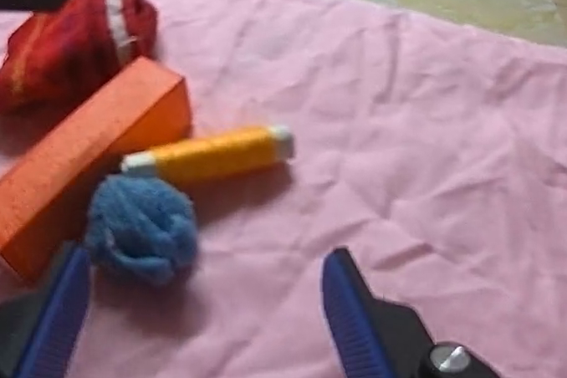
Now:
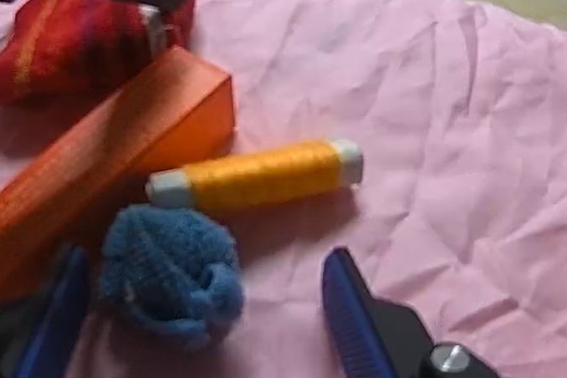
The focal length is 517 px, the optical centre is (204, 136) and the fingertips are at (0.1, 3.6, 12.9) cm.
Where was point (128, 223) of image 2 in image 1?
[107, 188]
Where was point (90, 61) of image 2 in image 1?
[71, 72]
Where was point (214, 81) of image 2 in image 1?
[171, 82]
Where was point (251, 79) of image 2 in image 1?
[206, 83]
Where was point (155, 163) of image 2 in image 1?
[127, 147]
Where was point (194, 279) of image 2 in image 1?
[159, 226]
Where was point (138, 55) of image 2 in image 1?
[109, 65]
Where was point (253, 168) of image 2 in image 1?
[204, 147]
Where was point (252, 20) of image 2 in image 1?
[208, 36]
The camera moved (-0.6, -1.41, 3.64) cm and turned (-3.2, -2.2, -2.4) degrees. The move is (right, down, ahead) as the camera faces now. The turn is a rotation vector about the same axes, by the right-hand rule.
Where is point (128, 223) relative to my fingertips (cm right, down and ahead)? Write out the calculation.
In image 1: (107, 188)
Lens distortion: small
Corrected for the turn = (107, 188) rotated by (3.2, 2.2, 2.4) degrees = (126, 155)
Parallax in y = 155 - 223 = -68 px
Pixels from centre = 155 - 136 = 19 px
Depth = (focal length * move down - pixels from centre * move ahead) / parallax = (517 * (-1.41) - 19 * 3.64) / (-68) = (-728.97 - 69.16) / (-68) = -798.13 / (-68) = 11.7 cm
Right of the camera = (x - centre x) * depth / focal length = (128 - 204) * 11.7 / 517 = -1.7 cm
Down from the camera = (y - centre y) * depth / focal length = (223 - 136) * 11.7 / 517 = 2.0 cm
Offset = (right, down, depth) - fingertips = (-1.7, 2.0, 11.7) - (0.1, 3.6, 12.9) = (-1.8, -1.6, -1.2) cm
Between the fingers? no
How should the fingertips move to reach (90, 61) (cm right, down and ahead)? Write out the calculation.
In image 1: (71, 72)
Lens distortion: small
Corrected for the turn = (71, 72) rotated by (3.2, 2.2, 2.4) degrees = (94, 38)
Parallax in y = 38 - 61 = -23 px
Pixels from centre = 38 - 136 = -98 px
Depth = (focal length * move down - pixels from centre * move ahead) / parallax = (517 * (-1.41) - (-98) * 3.64) / (-23) = (-728.97 - (-356.72)) / (-23) = -372.25 / (-23) = 16.2 cm
Right of the camera = (x - centre x) * depth / focal length = (90 - 204) * 16.2 / 517 = -3.6 cm
Down from the camera = (y - centre y) * depth / focal length = (61 - 136) * 16.2 / 517 = -2.4 cm
Offset = (right, down, depth) - fingertips = (-3.6, -2.4, 16.2) - (0.1, 3.6, 12.9) = (-3.7, -6.0, 3.3) cm
Between the fingers? no
